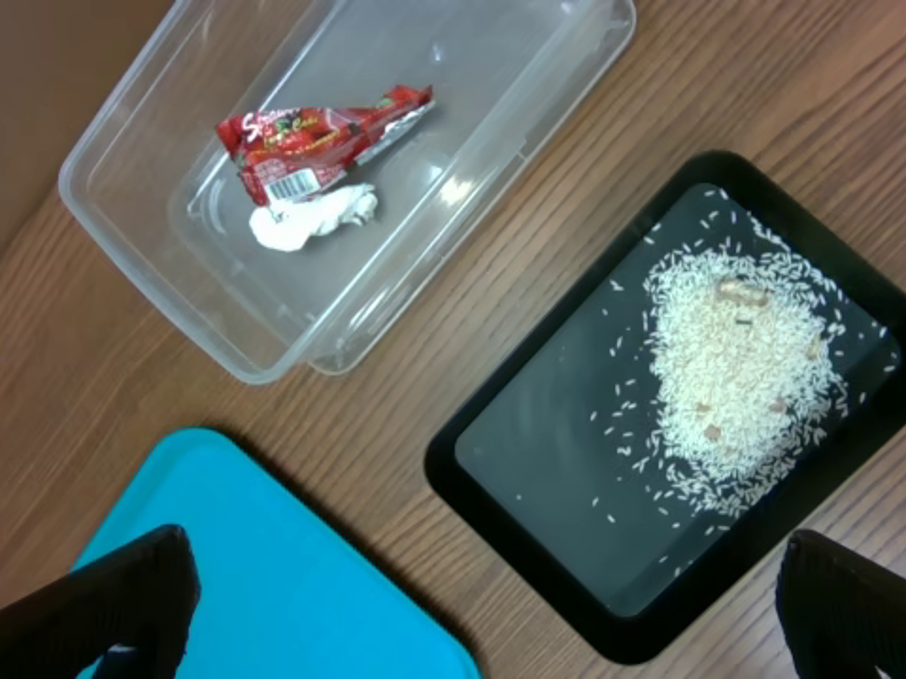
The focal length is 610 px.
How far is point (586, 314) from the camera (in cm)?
40.5
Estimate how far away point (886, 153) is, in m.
0.37
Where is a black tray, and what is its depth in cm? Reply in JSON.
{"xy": [633, 572], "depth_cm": 40.5}
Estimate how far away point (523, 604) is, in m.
0.42
